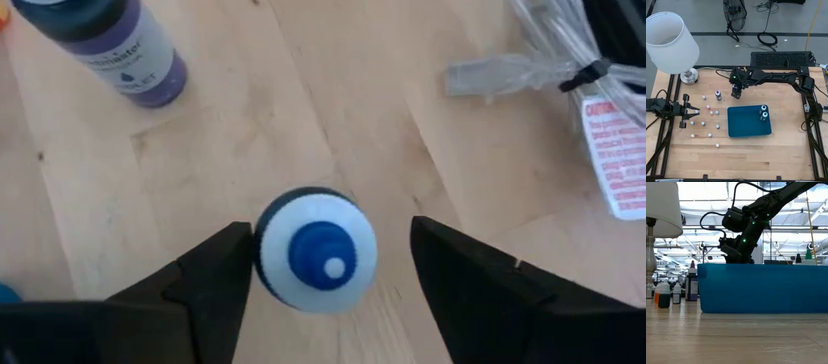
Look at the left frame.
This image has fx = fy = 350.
[INFO] gap fingertips the blue-tipped bottle at <316, 251>: 0.032 meters
